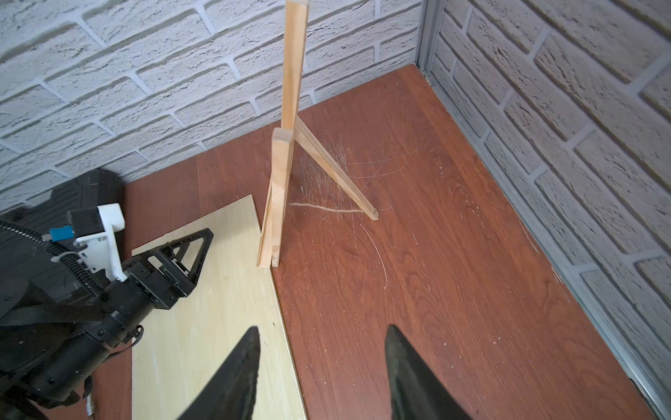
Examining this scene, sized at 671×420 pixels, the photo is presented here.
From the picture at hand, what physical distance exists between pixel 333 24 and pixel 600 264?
584 mm

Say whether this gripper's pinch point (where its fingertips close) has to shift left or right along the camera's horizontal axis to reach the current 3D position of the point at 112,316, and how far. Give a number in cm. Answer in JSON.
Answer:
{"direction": "left", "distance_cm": 23.5}

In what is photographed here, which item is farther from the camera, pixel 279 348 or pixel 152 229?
pixel 152 229

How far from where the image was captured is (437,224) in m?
0.435

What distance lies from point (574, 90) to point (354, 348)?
44.9 cm

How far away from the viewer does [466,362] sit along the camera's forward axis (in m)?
0.348

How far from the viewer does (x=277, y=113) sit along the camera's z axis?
601 mm

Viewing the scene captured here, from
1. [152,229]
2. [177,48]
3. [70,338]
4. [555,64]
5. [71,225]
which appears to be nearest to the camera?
[70,338]

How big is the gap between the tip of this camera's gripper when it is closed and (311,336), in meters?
0.344

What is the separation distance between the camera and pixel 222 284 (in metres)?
0.460

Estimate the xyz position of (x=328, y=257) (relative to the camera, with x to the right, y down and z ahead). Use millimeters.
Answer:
(8, 90, 446)

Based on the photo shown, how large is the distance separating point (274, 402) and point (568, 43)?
610 millimetres

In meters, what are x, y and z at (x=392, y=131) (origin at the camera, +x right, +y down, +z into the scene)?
(0.155, -0.157, 0.533)

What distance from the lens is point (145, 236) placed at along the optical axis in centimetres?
54.3

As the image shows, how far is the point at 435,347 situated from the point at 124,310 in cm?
42.0

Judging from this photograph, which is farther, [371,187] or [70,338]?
[371,187]

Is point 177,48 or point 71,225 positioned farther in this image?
point 177,48

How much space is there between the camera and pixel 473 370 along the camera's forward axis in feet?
1.125

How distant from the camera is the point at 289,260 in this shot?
459mm

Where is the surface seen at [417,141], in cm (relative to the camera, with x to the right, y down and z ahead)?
(20.1, -13.0, 51.1)

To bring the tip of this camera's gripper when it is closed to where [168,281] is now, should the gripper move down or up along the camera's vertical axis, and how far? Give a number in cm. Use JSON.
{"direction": "down", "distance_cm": 3.8}

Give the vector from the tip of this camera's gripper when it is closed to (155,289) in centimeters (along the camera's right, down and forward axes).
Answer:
(-20.4, 4.3, 18.8)

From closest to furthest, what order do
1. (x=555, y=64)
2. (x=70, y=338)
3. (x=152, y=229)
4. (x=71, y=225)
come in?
1. (x=70, y=338)
2. (x=71, y=225)
3. (x=555, y=64)
4. (x=152, y=229)

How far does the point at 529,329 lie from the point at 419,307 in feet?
0.507

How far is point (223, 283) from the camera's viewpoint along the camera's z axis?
0.461 metres

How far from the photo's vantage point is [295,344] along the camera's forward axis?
401mm

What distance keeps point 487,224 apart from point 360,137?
300mm
